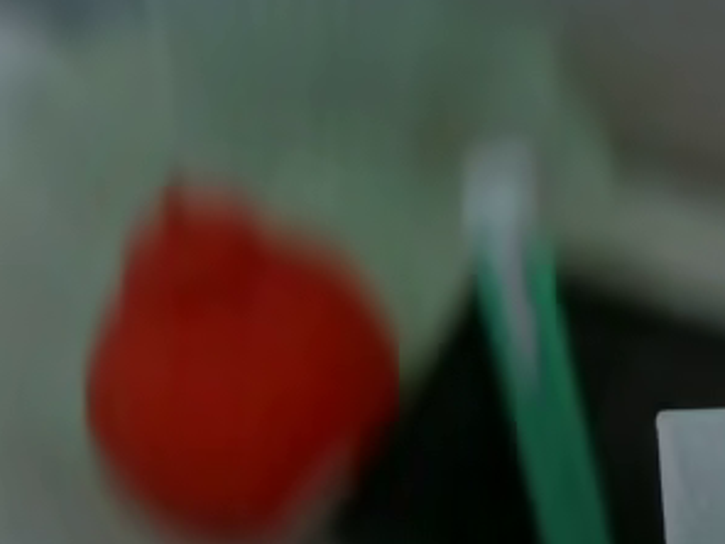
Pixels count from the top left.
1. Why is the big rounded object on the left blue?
It's red, not blue.
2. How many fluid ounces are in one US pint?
16 fluid ounces
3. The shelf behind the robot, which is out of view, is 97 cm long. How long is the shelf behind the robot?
The shelf behind the robot is 97 cm long.
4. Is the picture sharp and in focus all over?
No, most of the picture is very blurry.
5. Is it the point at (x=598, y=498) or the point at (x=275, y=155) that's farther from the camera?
point at (x=275, y=155)
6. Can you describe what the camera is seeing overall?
The view is very blurry, with a large rounded red object on the left against a pale greenish background. On the right, a long green object with a whitish end stands out against a black area. A pale grey shape pokes in at the lower right edge.
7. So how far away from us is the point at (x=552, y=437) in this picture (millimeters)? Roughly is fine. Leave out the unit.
303
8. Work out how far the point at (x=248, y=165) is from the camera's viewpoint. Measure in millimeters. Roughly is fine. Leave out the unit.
496
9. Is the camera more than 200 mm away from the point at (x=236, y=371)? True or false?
True
